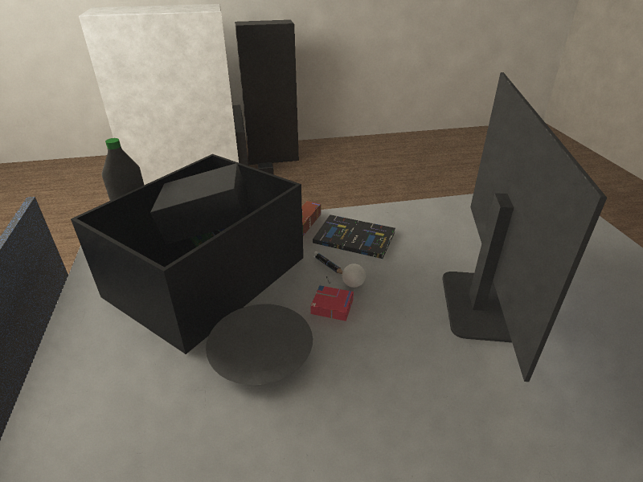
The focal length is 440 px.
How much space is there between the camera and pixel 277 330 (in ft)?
3.153

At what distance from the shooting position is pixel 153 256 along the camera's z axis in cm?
113.3

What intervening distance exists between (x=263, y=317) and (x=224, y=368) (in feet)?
0.506

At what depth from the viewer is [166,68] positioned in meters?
2.657

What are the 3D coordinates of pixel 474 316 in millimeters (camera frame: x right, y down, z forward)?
(340, 169, 986)

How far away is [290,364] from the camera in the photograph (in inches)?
34.52

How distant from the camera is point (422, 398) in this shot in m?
0.827

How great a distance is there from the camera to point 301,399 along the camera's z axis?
82.5 centimetres

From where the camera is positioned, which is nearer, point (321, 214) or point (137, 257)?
point (137, 257)

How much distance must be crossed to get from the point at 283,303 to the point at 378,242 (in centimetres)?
33.5

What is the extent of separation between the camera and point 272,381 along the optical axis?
2.721 ft

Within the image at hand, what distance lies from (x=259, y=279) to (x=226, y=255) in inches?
5.87

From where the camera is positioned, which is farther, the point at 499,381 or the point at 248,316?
the point at 248,316

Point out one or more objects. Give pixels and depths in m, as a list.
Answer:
- ball (354, 275): 1.046 m
- book (354, 236): 1.236 m
- box (332, 303): 0.997 m
- monitor (522, 231): 0.795 m

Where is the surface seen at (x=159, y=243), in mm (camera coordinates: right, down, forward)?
(-414, 5, 1136)

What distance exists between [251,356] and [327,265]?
1.090 feet

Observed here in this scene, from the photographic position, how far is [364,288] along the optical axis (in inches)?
42.44

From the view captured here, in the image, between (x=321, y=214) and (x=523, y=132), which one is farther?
(x=321, y=214)
